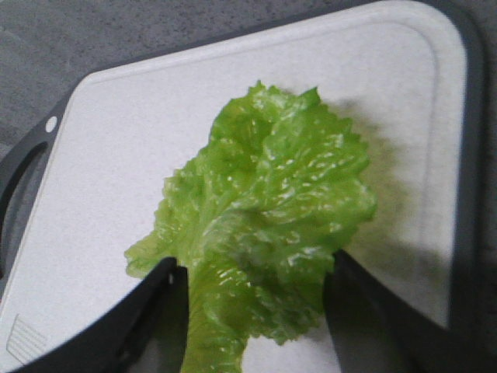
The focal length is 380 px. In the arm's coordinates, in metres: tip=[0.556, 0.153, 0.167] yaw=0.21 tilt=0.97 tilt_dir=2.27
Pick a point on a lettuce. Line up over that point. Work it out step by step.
Lettuce: pixel (264, 210)
Where the gripper would land: (277, 288)
Error right in the picture ≈ -0.005 m
Error up in the picture ≈ 0.029 m
Picture right, in the arm's axes = (cos(yaw), sin(yaw)) = (cos(0.21), sin(0.21)) = (0.978, 0.208)
Picture up, in the arm's axes = (-sin(yaw), cos(yaw)) = (-0.208, 0.978)
Move = error right × picture right + error up × picture up = -0.005 × (0.978, 0.208) + 0.029 × (-0.208, 0.978) = (-0.011, 0.027) m
New position = tip + move = (0.556, 0.153) + (-0.011, 0.027) = (0.545, 0.180) m
Length of the move = √((-0.011)² + 0.027²) = 0.029 m
Lined up before moving (within 0.02 m)? 0.029 ≥ 0.02, so no
